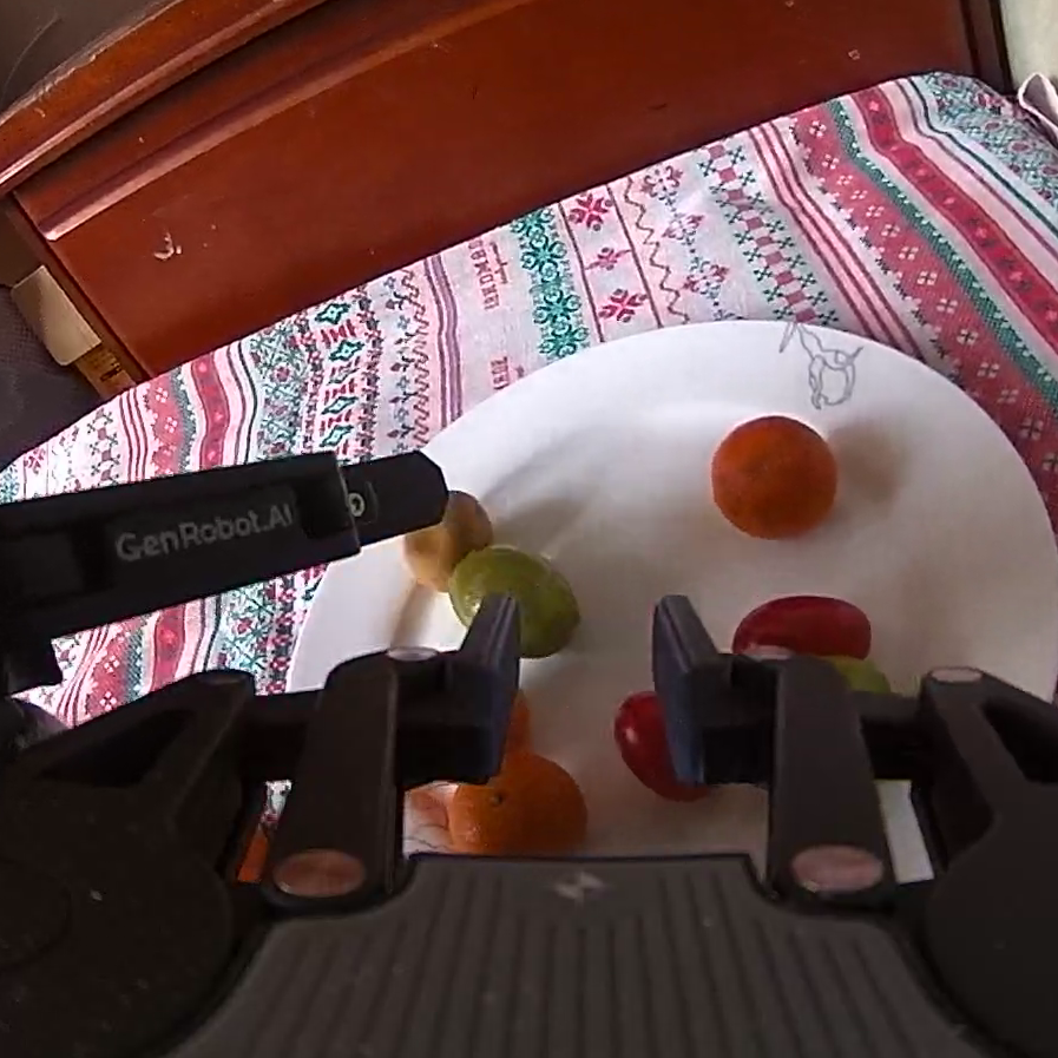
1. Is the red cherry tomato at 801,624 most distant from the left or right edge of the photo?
Left.
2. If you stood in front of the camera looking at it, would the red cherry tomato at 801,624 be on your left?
Yes.
